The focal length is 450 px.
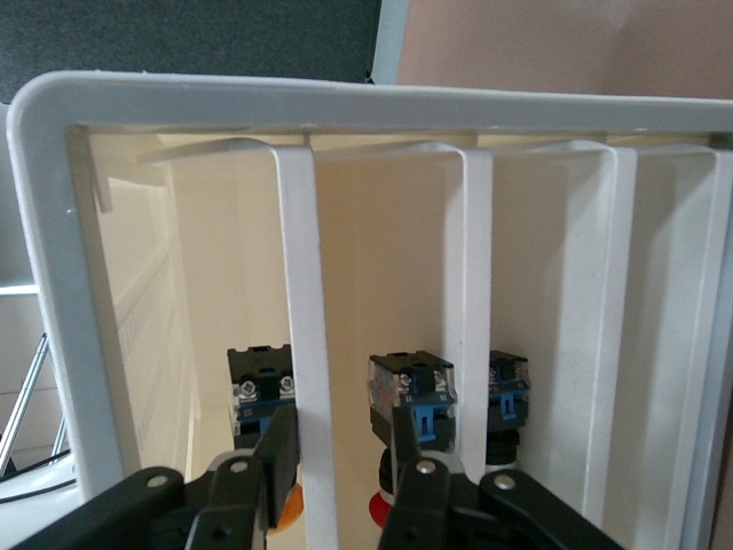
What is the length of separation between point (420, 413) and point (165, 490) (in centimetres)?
11.1

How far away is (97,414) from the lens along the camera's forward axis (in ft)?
0.403

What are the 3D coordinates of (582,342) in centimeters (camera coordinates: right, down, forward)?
(10.0, 2.9, 20.7)

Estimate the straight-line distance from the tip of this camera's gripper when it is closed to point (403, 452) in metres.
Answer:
0.042

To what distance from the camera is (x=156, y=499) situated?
0.104 m

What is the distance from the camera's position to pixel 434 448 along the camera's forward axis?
19.6cm

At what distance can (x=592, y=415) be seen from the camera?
0.670 feet

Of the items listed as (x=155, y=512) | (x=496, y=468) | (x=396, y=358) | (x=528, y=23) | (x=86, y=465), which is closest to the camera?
(x=155, y=512)

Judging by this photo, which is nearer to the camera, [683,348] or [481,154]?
[481,154]

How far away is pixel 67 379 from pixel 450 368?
0.445 feet

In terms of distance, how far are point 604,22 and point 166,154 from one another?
0.949ft

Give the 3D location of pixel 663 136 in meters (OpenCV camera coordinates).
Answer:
(0.128, -0.062, 0.192)

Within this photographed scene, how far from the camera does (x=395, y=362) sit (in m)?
0.203

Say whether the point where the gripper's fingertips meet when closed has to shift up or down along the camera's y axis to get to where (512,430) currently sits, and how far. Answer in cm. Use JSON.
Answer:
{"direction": "down", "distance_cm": 2.5}

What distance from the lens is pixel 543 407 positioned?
0.240 m

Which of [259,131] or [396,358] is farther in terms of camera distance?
[396,358]

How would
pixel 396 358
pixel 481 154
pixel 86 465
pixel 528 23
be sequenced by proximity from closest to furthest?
pixel 86 465 < pixel 481 154 < pixel 396 358 < pixel 528 23

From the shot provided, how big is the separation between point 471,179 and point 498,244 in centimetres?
10.9

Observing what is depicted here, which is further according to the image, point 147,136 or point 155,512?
point 147,136

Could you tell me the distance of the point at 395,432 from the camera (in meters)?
0.142

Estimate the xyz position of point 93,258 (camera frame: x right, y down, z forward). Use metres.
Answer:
(-0.076, -0.006, 0.120)

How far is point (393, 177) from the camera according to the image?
0.755 feet

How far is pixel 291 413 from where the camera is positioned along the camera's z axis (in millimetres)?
157

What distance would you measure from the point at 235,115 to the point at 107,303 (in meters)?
0.064

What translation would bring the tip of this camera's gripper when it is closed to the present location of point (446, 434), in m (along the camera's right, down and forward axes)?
(0.044, 0.006, 0.029)

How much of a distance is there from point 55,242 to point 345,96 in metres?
0.087

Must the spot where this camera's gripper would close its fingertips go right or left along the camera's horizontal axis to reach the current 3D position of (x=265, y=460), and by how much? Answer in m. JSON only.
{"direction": "left", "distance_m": 0.020}
